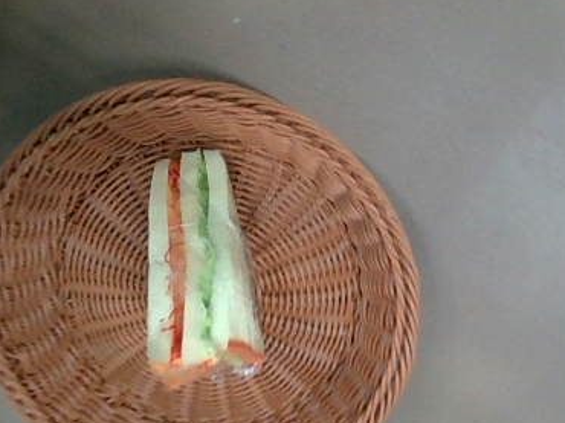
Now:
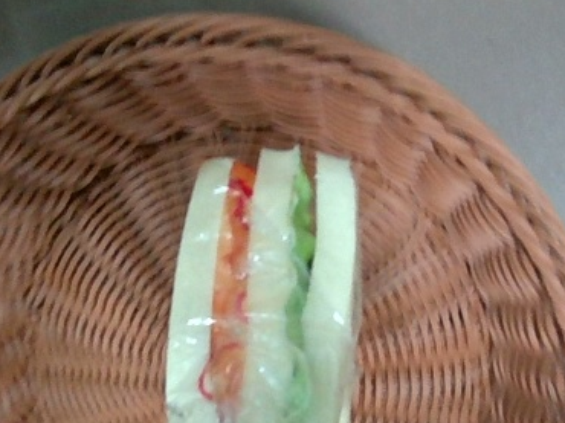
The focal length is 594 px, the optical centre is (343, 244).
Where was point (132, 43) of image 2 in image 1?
[71, 120]
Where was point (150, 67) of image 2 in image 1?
[86, 130]
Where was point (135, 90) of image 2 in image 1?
[82, 145]
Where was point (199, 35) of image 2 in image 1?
[107, 103]
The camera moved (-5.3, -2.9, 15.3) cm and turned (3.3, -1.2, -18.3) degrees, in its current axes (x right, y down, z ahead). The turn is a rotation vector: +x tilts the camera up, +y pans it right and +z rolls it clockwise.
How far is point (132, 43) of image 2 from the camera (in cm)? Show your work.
In image 1: (71, 120)
Lens distortion: small
Without the rotation = (71, 120) rotated by (-3.3, 1.2, 18.3) degrees = (135, 81)
Disparity in y = 81 − 43 = 38 px
Pixels from centre = 81 − 244 = -163 px
Depth = (focal length × move down − pixels from centre × move ahead) ÷ disparity = (594 × (-2.9) − (-163) × 15.3) ÷ 38 = (-1722.6 − (-2493.9)) ÷ 38 = 771.3 ÷ 38 = 20.3 cm
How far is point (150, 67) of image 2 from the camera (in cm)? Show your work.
In image 1: (86, 130)
Lens distortion: small
Without the rotation = (86, 130) rotated by (-3.3, 1.2, 18.3) degrees = (146, 94)
Disparity in y = 94 − 67 = 27 px
Pixels from centre = 94 − 244 = -150 px
Depth = (focal length × move down − pixels from centre × move ahead) ÷ disparity = (594 × (-2.9) − (-150) × 15.3) ÷ 27 = (-1722.6 − (-2295)) ÷ 27 = 572.4 ÷ 27 = 21.2 cm
